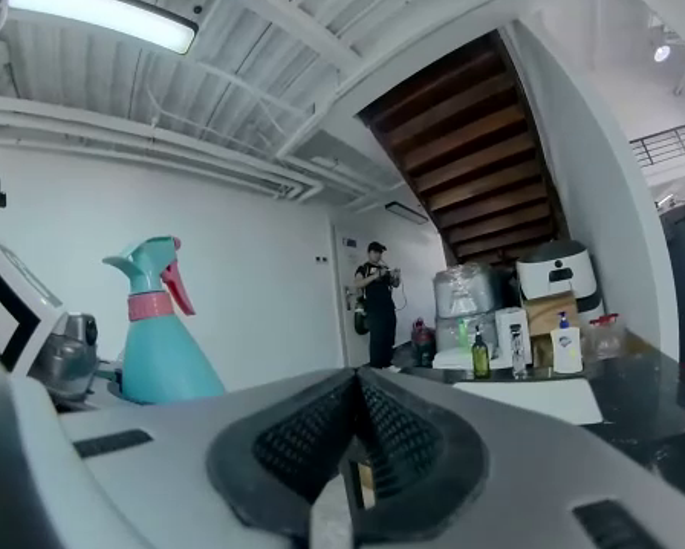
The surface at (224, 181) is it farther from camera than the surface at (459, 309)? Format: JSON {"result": true}
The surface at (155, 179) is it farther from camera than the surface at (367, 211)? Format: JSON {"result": false}
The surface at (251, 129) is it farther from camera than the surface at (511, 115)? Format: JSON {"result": true}
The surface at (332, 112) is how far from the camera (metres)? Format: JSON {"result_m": 1.56}
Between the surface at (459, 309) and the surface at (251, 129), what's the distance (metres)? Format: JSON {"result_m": 2.50}
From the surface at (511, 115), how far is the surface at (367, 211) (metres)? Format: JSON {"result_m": 2.62}
